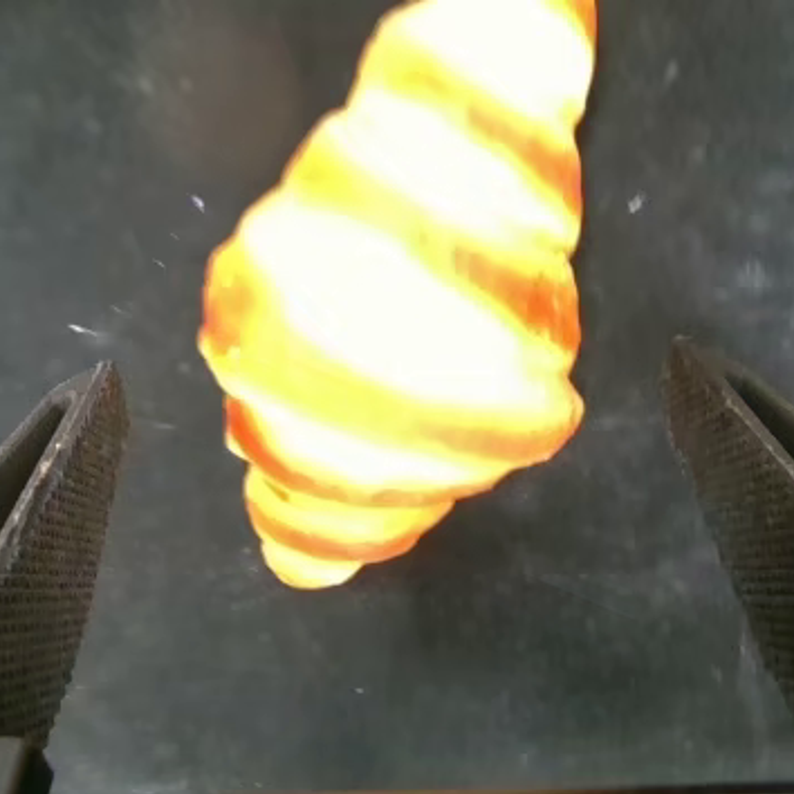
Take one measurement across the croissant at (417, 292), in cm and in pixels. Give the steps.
True span ≈ 6.8 cm
Opposite edges: (206, 285), (576, 298)
Span in the image = √((576 − 206)² + (298 − 285)²) = 370 px
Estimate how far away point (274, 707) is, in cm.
21.6
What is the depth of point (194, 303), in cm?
17.7
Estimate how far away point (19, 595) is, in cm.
8.0
